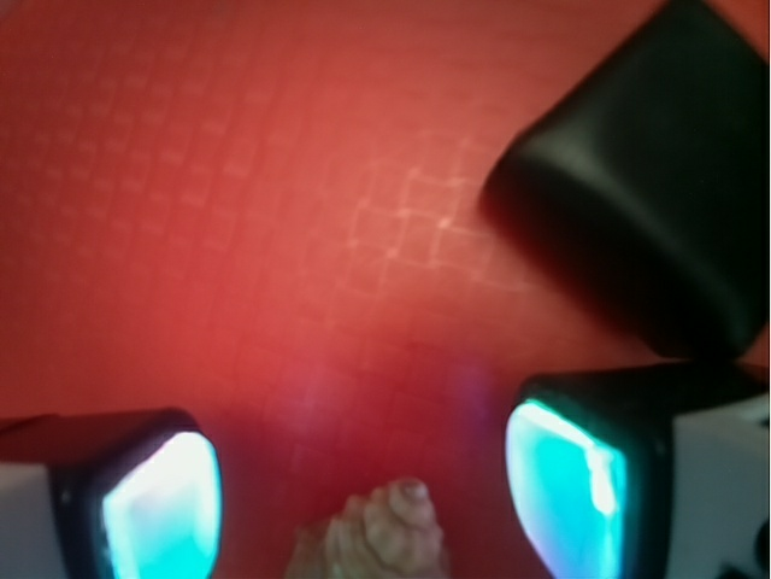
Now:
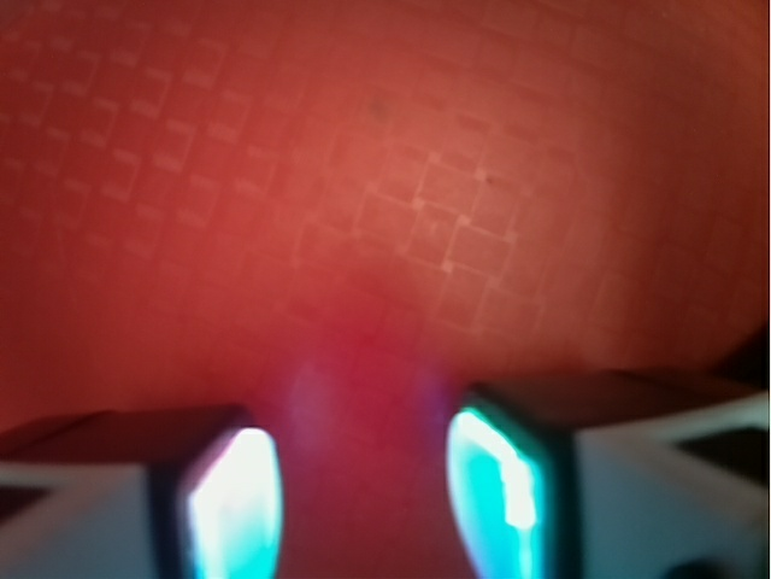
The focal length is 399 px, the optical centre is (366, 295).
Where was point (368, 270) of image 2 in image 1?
[226, 110]
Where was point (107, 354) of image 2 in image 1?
[43, 208]
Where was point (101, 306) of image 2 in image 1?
[40, 173]
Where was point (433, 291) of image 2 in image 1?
[277, 118]
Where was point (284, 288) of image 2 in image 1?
[165, 134]
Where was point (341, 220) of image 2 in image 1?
[206, 76]
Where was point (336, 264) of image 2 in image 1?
[202, 109]
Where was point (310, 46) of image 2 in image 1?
out of view
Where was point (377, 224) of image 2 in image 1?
[232, 74]
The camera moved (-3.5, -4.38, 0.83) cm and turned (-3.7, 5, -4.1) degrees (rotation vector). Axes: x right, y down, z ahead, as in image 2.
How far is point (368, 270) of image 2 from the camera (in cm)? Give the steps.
Match in image 1: (226, 110)
Lens distortion: small
With the camera's turn undone = (226, 110) rotated by (3.7, -5, 4.1) degrees = (196, 59)
Disparity in y = 59 - 270 = -211 px
Pixels from centre = 59 - 295 = -236 px
Depth = (focal length * move down - pixels from centre * move ahead) / disparity = (399 * (-4.38) - (-236) * 0.83) / (-211) = (-1747.62 - (-195.88)) / (-211) = -1551.74 / (-211) = 7.4 cm
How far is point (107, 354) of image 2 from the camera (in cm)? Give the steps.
Match in image 1: (43, 208)
Lens distortion: too large to triangulate
Estimated depth ~ 7.4 cm
